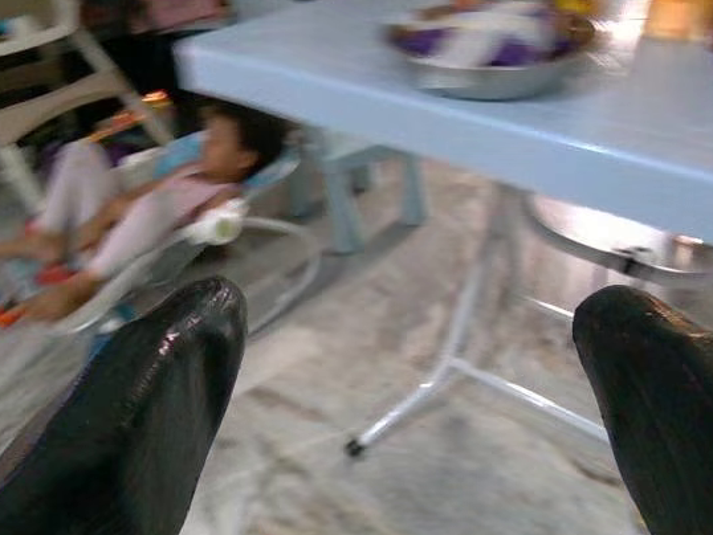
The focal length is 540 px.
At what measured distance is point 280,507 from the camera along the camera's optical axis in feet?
3.001

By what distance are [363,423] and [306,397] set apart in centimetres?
13.5

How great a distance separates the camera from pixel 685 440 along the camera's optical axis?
0.068 m

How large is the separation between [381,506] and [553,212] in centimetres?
56.0

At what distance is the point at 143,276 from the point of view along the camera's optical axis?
1.049m

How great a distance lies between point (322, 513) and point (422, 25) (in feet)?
2.583

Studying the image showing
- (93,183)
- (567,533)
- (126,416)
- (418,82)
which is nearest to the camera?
(126,416)

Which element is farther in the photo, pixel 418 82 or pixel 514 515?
pixel 514 515

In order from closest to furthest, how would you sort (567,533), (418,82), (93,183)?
(418,82) < (567,533) < (93,183)

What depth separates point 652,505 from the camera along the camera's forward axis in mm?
77

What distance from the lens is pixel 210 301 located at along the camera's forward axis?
88mm

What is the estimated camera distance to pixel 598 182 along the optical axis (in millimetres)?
317

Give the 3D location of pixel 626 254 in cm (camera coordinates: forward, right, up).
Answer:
(72.2, 36.7, 1.7)

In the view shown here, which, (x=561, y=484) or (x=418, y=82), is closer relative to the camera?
(x=418, y=82)

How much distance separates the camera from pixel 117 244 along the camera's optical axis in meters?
1.009

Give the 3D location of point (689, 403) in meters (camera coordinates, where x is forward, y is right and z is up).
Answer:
(0.067, 0.043, -0.017)

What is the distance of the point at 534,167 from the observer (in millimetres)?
340

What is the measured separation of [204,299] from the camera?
87 mm

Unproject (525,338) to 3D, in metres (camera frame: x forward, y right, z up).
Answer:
(1.162, 0.369, -0.156)

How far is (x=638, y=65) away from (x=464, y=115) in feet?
0.530

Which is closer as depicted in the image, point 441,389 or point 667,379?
point 667,379

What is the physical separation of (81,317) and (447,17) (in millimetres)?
861

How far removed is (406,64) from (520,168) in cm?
15.5
